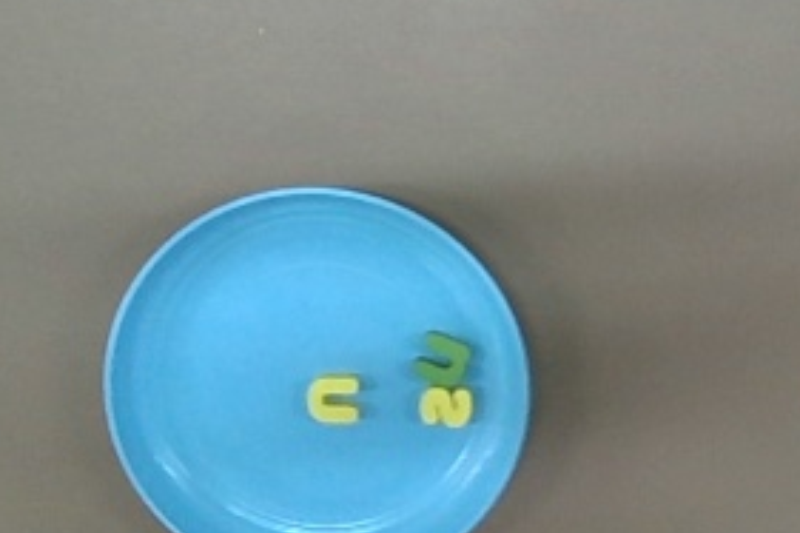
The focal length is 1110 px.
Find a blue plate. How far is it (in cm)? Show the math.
Pixel: (286, 289)
Opposite edges: (106, 387), (528, 387)
Apparent size = 528 - 106 = 422 px
Physical size: about 19.8 cm
Depth = focal length * physical size / apparent size = 1110 * 19.8 / 422 = 52.1 cm
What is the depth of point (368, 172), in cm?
52.2
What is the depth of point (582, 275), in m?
0.536
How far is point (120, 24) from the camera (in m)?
0.504
